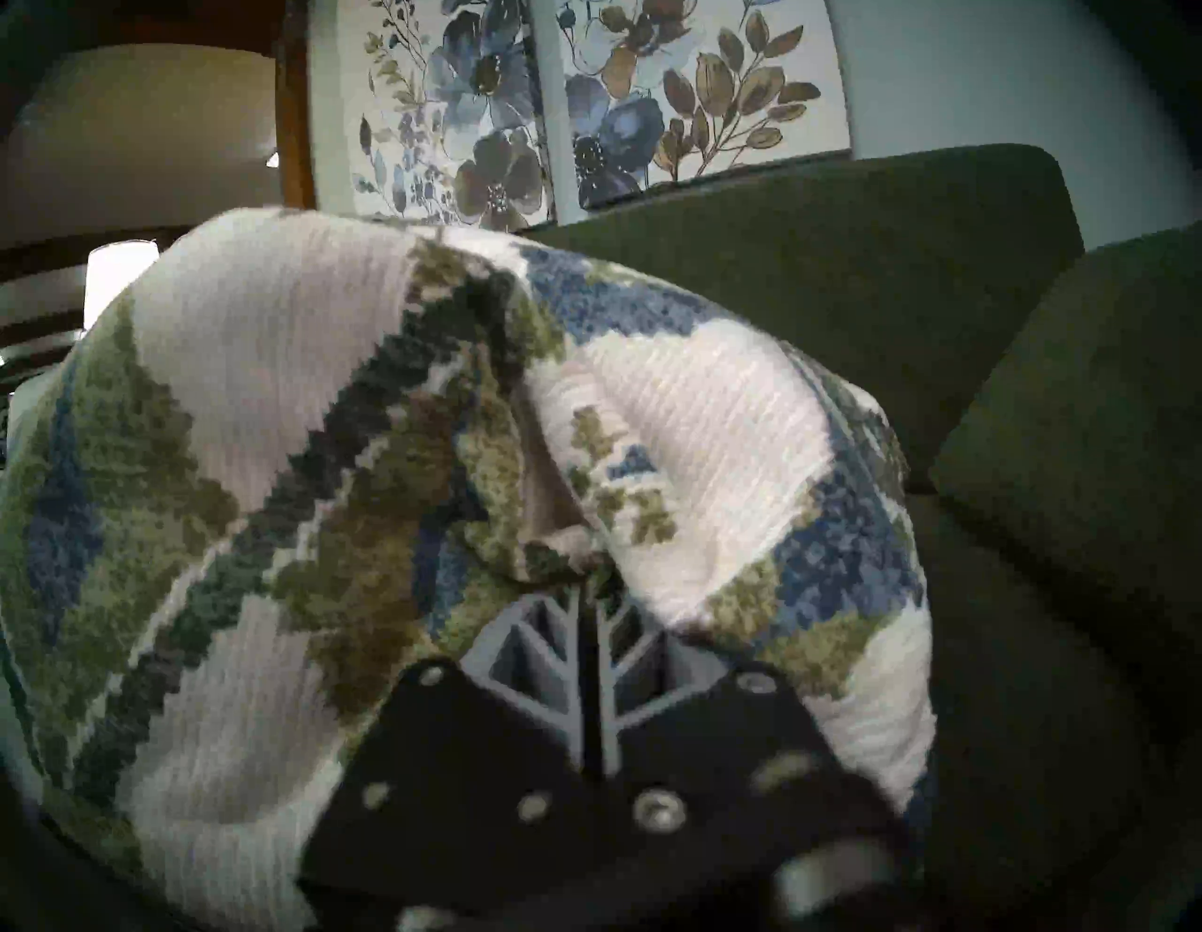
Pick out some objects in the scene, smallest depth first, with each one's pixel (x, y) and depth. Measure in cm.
1. floral canvas painting: [657, 91], 89.8 cm
2. floral canvas painting: [441, 98], 116.7 cm

